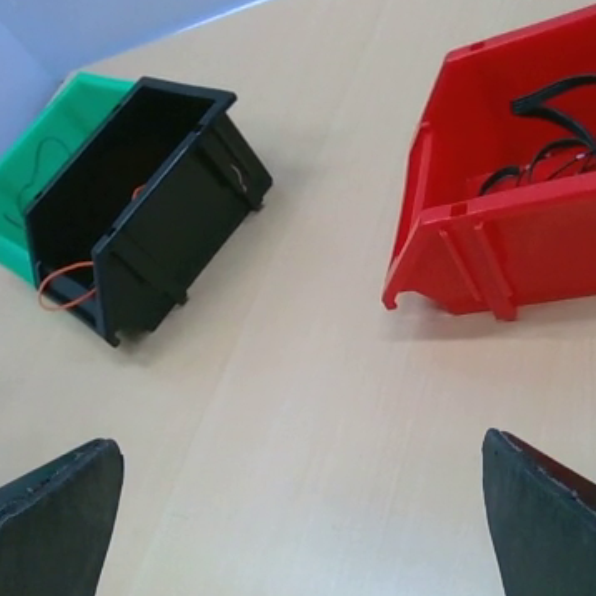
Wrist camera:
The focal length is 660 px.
Give me the fingertip distance to the red bin at x=586, y=228. I need it in centimeters. Just the number.
Answer: 18.1
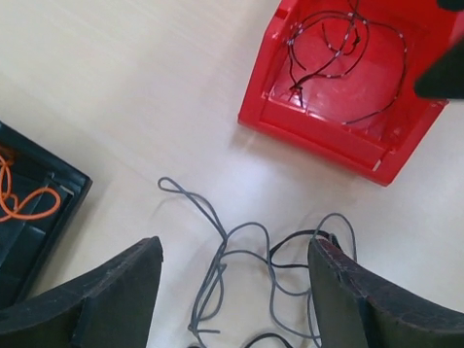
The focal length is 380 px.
Give me the fingertip distance to the red bin at x=324, y=130. I need it in centimeters. Just the number.
Answer: 14.5
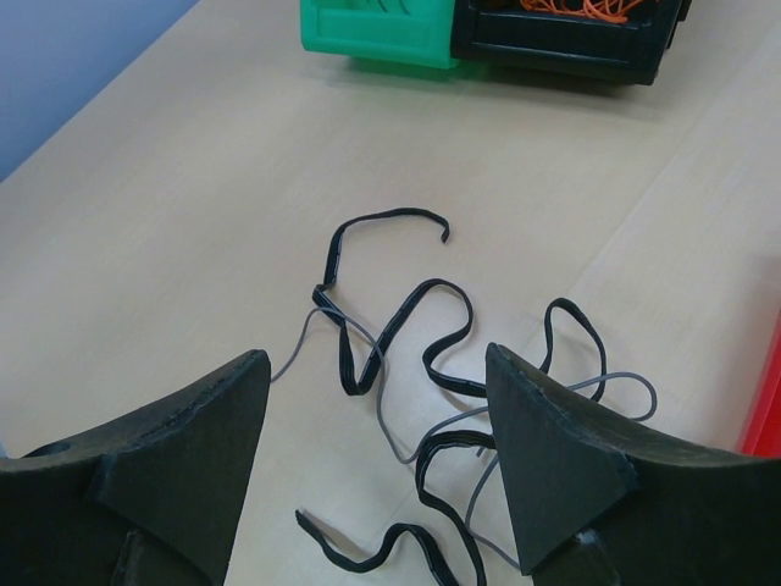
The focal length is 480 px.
Give me the fingertip distance to the green bin at x=378, y=31. I need it in centimeters. Just the number.
Answer: 26.0
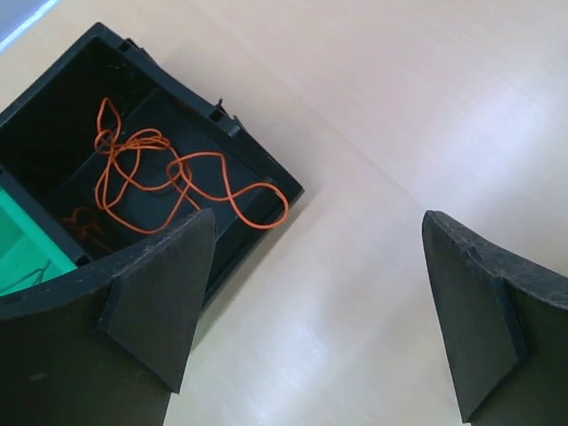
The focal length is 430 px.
Give me the fingertip distance to the black bin at x=49, y=133. I need it in centimeters. Just the number.
Answer: 25.2
